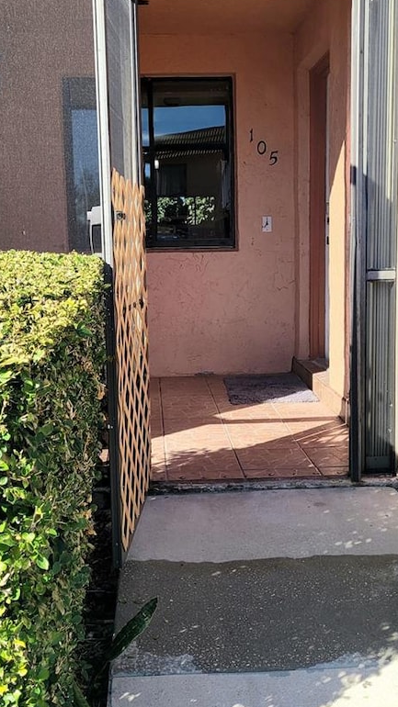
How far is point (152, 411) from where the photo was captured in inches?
231

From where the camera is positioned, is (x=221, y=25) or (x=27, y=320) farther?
(x=221, y=25)

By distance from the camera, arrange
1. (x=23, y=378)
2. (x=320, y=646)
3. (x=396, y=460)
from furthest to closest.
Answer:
1. (x=396, y=460)
2. (x=320, y=646)
3. (x=23, y=378)

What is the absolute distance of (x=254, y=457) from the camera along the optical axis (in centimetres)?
463

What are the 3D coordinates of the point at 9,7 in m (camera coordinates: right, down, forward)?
(-0.96, -1.75, 3.67)

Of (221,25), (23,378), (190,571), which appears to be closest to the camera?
(23,378)

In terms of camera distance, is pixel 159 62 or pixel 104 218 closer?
pixel 104 218

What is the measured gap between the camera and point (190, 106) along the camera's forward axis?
22.7ft

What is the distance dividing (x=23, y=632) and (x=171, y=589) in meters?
1.56

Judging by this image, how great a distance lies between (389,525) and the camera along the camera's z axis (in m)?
3.67

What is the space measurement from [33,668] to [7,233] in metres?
2.65

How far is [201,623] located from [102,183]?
1.76m

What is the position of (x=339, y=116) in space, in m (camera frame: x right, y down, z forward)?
(1.07, -1.80, 5.53)

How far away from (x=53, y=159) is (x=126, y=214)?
67 centimetres

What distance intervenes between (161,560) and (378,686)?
119 centimetres

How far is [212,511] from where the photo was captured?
3886 millimetres

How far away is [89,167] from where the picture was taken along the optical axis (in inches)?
149

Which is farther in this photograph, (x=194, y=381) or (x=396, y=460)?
(x=194, y=381)

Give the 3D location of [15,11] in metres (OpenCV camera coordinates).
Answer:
(-0.93, -1.74, 3.68)

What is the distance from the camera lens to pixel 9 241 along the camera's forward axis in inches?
152

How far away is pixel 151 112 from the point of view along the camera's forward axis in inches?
275

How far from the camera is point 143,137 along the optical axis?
6.98 metres

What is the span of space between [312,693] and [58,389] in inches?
56.6
